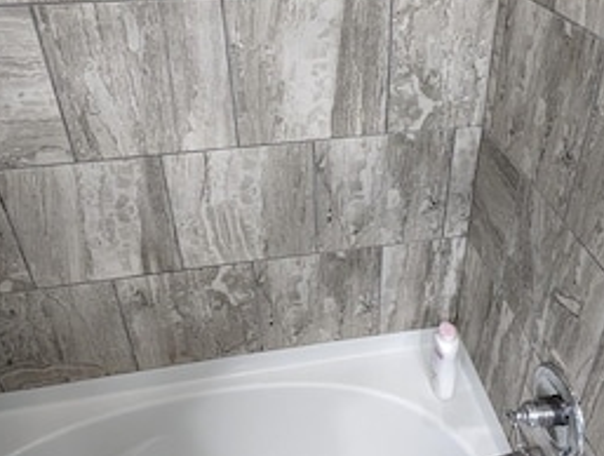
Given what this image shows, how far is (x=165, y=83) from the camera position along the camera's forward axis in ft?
3.27

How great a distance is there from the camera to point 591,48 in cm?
73

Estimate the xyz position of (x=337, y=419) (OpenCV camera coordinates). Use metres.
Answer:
(0.09, 0.44, 1.46)

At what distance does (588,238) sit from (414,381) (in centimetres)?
70

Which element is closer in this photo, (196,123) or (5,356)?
(196,123)

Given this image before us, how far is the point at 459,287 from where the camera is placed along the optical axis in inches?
53.4

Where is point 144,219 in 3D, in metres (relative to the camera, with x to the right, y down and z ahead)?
(-0.29, -0.03, 1.14)

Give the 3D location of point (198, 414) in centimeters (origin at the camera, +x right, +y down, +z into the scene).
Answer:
(-23, 41, 143)

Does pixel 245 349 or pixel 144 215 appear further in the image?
pixel 245 349

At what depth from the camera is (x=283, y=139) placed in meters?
1.09

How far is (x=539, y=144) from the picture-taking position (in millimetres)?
907

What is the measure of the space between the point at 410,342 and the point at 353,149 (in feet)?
1.84

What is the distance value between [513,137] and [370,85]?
0.90ft

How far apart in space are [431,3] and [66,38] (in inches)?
24.2

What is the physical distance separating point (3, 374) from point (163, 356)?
32cm

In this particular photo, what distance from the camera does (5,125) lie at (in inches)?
39.8

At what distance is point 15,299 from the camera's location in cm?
121

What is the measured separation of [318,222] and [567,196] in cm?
51

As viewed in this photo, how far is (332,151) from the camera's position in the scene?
1.11 meters

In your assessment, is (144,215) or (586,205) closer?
(586,205)

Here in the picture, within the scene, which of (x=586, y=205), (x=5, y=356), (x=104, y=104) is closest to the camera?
(x=586, y=205)

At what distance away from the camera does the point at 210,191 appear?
1133 mm

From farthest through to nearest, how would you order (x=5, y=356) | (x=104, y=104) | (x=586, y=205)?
(x=5, y=356), (x=104, y=104), (x=586, y=205)
